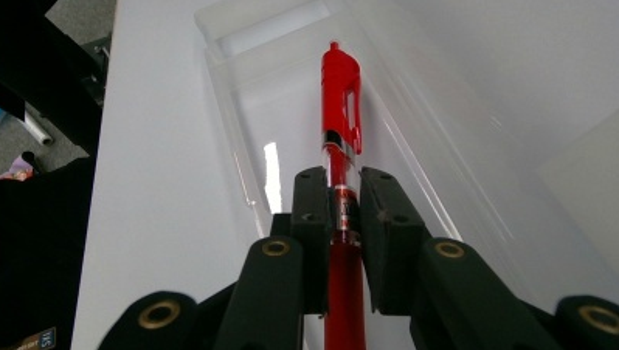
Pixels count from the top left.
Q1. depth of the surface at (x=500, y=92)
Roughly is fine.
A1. Around 15 cm.

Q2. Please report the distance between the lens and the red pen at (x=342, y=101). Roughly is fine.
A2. It's roughly 11 cm from the lens.

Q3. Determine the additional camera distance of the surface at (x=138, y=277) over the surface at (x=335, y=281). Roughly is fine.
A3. About 6 cm.

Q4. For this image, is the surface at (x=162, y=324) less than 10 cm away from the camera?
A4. yes

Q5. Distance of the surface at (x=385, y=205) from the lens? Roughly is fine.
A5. Depth: 8 cm.

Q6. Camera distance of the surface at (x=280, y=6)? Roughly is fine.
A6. Estimated at 19 cm.

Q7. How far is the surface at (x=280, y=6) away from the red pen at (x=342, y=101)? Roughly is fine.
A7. About 12 cm apart.

